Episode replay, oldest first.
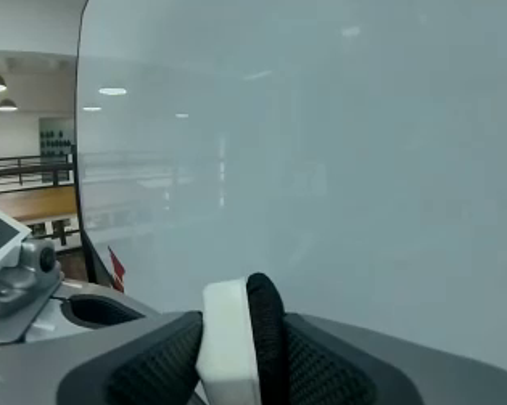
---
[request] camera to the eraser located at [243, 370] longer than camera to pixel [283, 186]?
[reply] nope
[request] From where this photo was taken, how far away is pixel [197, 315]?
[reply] That's 0.103 meters.
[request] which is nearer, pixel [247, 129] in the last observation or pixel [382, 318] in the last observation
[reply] The closer one is pixel [382, 318] in the last observation.
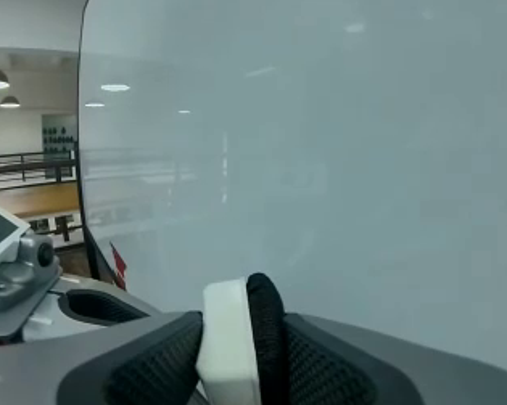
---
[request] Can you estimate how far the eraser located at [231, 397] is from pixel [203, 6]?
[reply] Somewhere around 0.286 meters.
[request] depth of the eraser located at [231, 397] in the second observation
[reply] The depth is 0.090 meters.
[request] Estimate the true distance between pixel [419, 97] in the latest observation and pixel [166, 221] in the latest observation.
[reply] Estimated: 0.288 meters.
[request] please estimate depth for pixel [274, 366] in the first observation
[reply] Approximately 0.093 meters.
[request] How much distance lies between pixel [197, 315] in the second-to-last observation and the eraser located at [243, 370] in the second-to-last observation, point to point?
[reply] roughly 0.031 meters
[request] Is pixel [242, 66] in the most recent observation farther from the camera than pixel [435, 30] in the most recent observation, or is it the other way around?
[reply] Pixel [242, 66] in the most recent observation is the farther one.
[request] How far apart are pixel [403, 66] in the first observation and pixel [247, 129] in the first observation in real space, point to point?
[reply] Just about 0.112 meters.
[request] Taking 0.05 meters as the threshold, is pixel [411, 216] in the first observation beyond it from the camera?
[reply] yep
